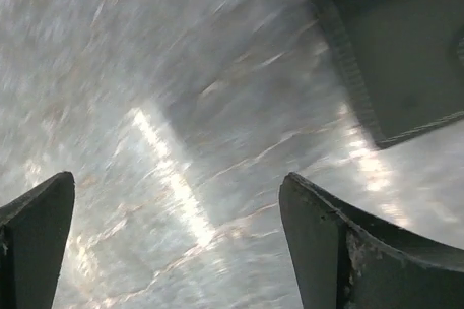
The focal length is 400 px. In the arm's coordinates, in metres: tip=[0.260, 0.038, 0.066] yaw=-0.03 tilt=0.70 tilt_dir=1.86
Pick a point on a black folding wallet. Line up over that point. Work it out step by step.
Black folding wallet: pixel (413, 24)
Spot straight below the gripper: (204, 144)
Error right in the picture: about 0.088 m
Error up in the picture: about 0.058 m
Picture right, in the arm's axes = (cos(yaw), sin(yaw)) = (cos(-0.03), sin(-0.03)) = (1.000, -0.030)
Picture up, in the arm's axes = (-sin(yaw), cos(yaw)) = (0.030, 1.000)
Move = error right * picture right + error up * picture up = 0.088 * (1.000, -0.030) + 0.058 * (0.030, 1.000) = (0.090, 0.055) m
Goal = tip + move = (0.260, 0.038) + (0.090, 0.055) = (0.350, 0.093) m
Length of the move = sqrt(0.090^2 + 0.055^2) = 0.105 m
Lined up before the move (within 0.02 m)? 0.105 >= 0.02, so no
